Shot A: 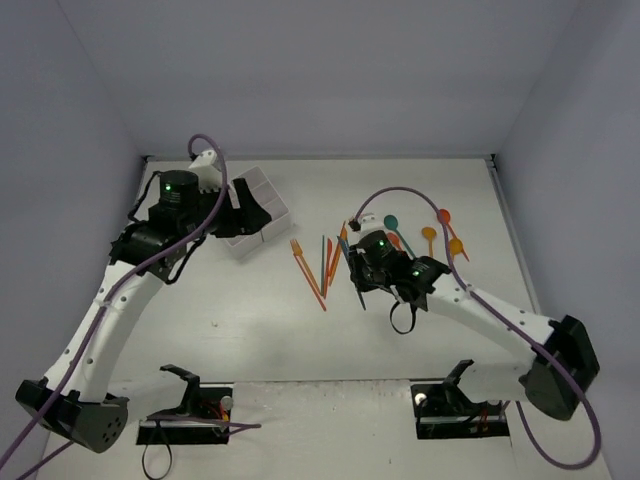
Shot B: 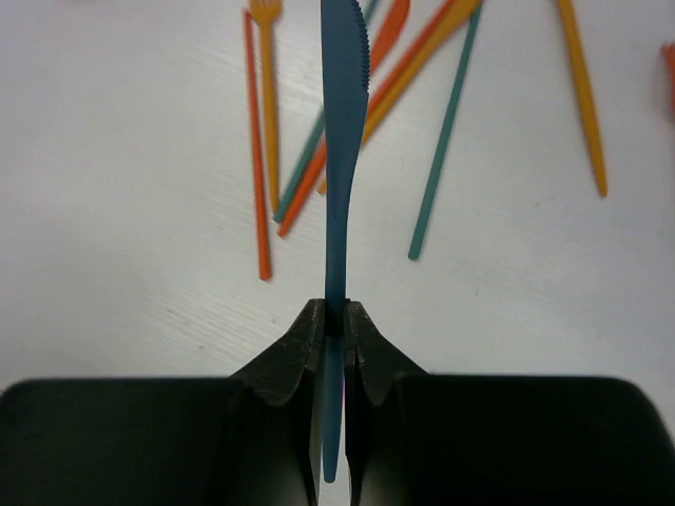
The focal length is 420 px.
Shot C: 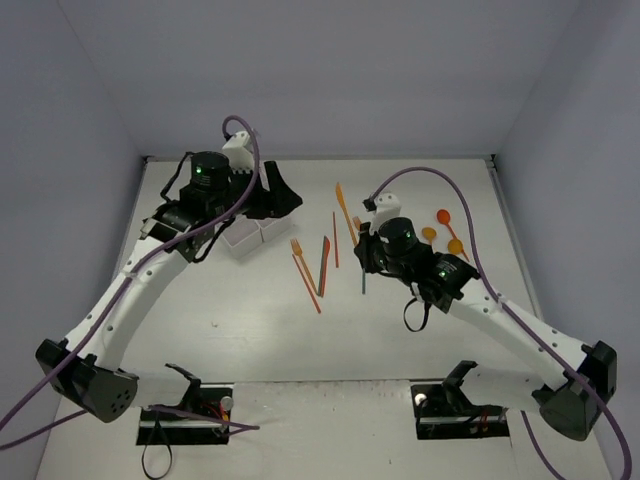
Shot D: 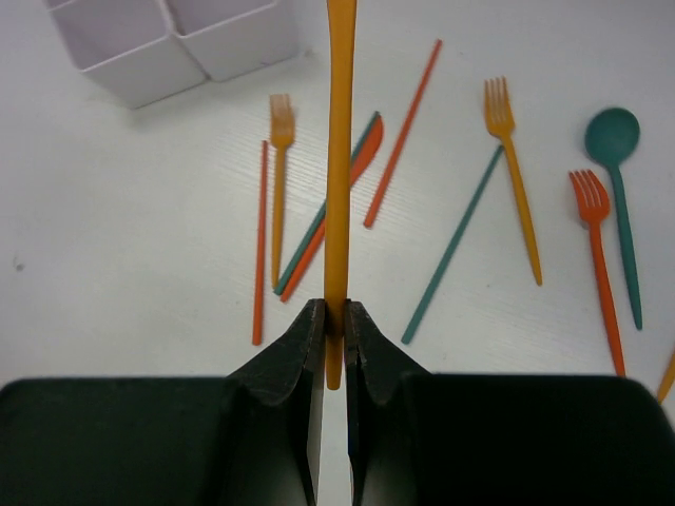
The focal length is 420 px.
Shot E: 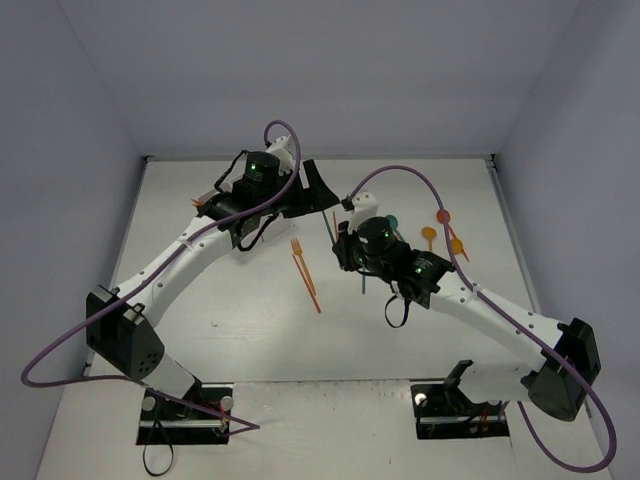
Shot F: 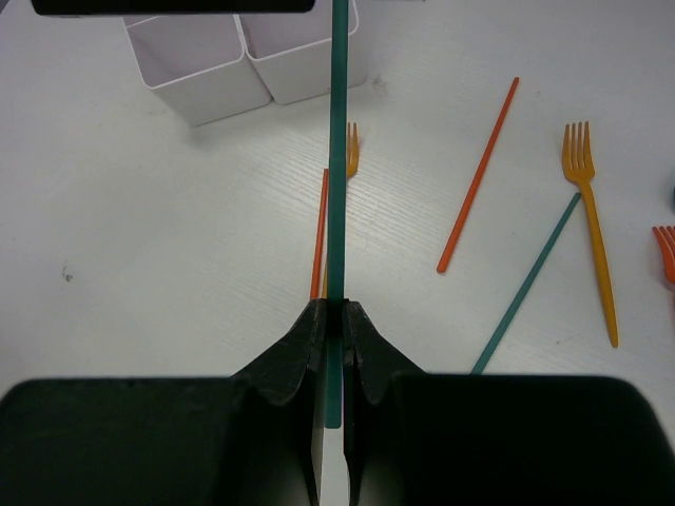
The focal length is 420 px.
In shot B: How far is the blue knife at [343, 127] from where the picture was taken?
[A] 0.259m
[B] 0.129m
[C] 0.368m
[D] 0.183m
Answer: B
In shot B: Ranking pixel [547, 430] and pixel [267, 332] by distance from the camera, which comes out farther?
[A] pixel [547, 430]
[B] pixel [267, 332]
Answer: B
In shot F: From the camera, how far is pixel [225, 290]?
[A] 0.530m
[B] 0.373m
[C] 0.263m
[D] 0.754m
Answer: B
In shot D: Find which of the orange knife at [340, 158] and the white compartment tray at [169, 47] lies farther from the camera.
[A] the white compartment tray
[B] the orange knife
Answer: A
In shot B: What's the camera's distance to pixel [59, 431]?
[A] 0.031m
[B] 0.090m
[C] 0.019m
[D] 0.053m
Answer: A
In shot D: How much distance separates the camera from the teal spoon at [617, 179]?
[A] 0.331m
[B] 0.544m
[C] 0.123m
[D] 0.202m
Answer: A
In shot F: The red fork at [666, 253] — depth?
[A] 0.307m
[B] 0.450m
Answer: A
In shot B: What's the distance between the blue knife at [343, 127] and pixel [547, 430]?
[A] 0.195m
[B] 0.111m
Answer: B
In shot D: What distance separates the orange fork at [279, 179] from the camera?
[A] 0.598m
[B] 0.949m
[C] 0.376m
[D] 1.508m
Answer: C
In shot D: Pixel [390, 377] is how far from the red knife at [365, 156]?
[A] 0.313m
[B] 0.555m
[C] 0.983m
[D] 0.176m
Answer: A
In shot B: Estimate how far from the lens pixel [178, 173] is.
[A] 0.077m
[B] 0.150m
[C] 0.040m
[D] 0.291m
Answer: D
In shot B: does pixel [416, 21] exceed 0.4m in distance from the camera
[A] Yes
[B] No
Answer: B
